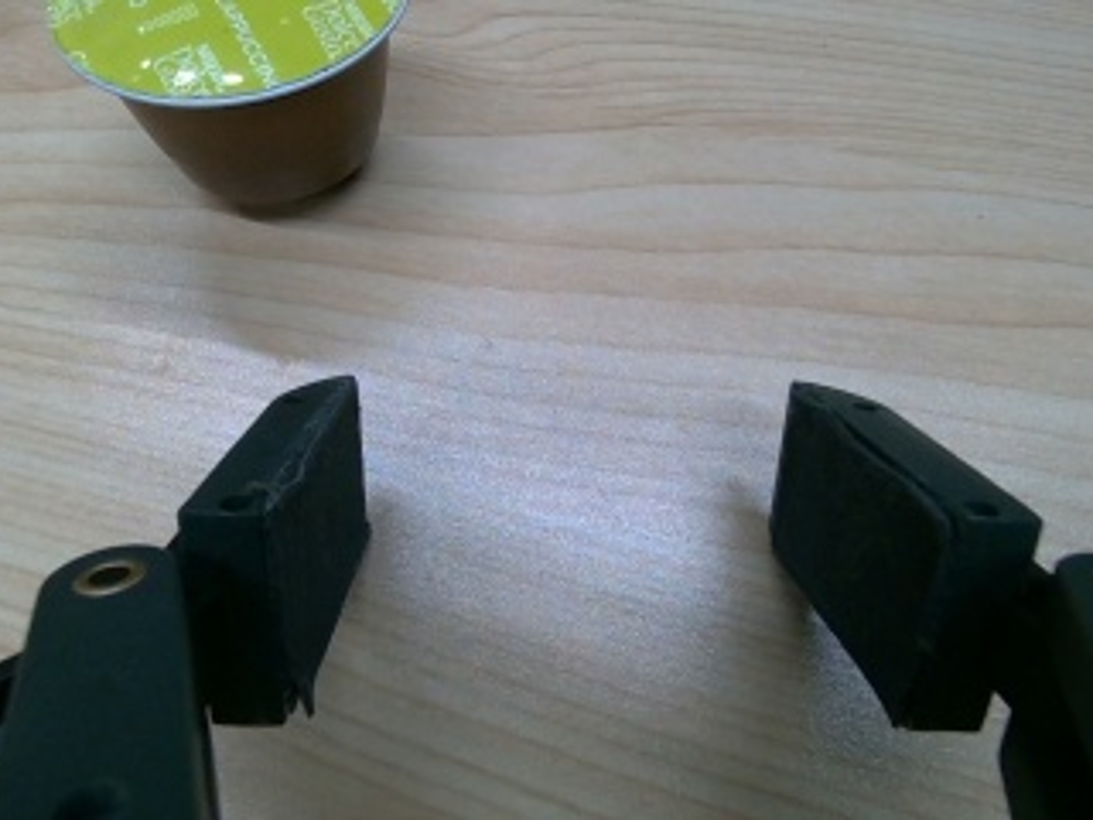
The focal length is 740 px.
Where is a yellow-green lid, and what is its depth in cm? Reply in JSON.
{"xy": [179, 52], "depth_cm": 10.2}
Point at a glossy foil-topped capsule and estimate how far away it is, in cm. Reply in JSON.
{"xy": [247, 76], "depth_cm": 10.0}
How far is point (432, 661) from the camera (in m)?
0.099
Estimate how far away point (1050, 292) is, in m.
0.130
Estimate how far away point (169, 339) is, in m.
0.123
